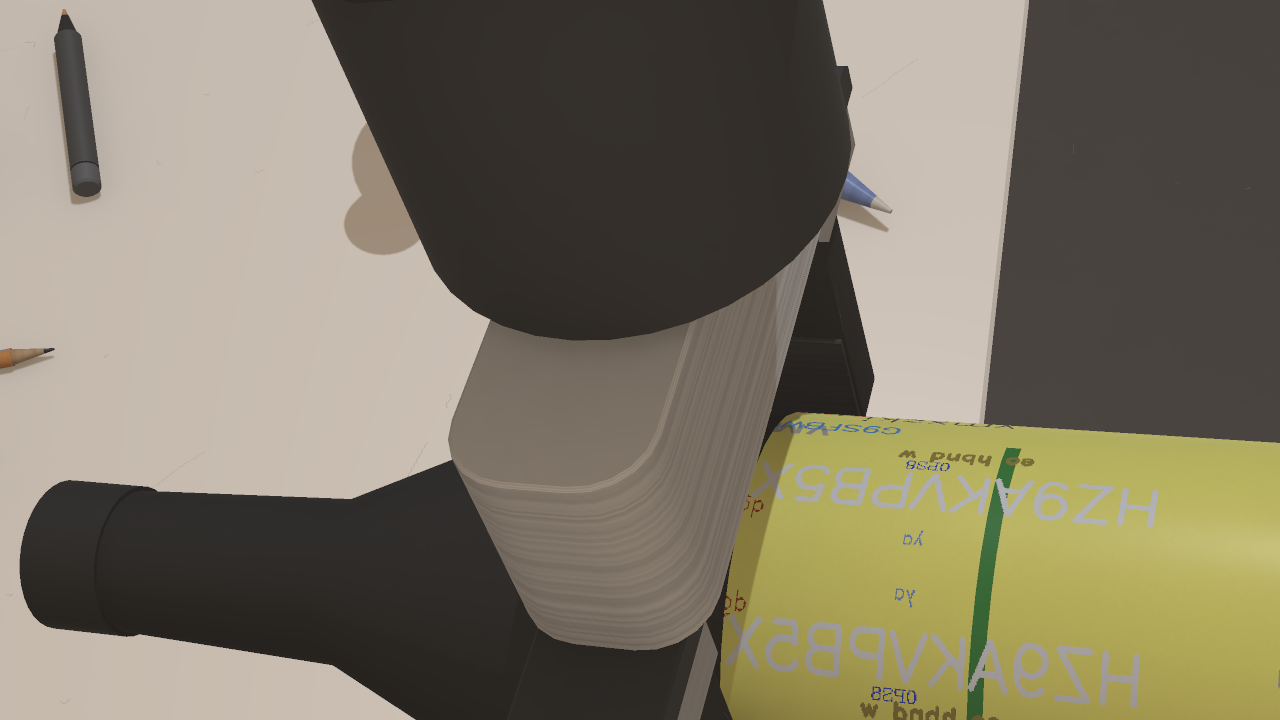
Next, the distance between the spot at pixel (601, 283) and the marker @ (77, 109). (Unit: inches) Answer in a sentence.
That's roughly 28 inches.
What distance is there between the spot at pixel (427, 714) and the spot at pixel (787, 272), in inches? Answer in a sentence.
The distance is about 5 inches.
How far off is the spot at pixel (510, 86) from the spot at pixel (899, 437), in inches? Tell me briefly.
Estimated: 5 inches.
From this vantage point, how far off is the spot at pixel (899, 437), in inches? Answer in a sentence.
I'd estimate 14 inches.
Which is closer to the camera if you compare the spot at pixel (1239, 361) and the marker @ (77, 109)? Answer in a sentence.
That's the marker @ (77, 109).
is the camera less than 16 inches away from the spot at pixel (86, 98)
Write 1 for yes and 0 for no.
0
